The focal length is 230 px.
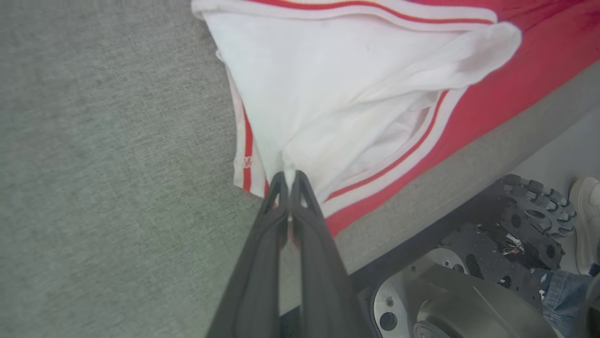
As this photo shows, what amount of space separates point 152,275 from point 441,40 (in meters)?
0.205

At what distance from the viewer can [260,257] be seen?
2.53 inches

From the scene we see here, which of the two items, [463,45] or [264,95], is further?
[463,45]

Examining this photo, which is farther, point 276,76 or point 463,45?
point 463,45

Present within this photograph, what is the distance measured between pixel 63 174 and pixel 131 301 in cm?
6.7

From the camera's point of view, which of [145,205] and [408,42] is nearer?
[145,205]

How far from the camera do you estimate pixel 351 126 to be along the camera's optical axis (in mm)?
122

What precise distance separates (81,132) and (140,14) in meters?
0.064

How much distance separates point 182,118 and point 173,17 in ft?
0.172

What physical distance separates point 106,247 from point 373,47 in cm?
16.9

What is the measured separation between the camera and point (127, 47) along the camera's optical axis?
0.108 meters

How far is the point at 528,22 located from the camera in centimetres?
15.9

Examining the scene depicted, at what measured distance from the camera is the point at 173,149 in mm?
110

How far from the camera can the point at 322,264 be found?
0.205ft

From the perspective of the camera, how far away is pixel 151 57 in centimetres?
11.0

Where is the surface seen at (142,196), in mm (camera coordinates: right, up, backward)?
(-74, -17, -106)

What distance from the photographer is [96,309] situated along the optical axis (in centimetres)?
10.0

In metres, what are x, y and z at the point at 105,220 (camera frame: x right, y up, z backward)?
(-0.090, -0.028, -0.102)

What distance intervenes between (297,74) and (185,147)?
0.067 meters

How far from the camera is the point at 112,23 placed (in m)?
0.108

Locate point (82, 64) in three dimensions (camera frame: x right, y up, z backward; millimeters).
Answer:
(-103, 45, -104)
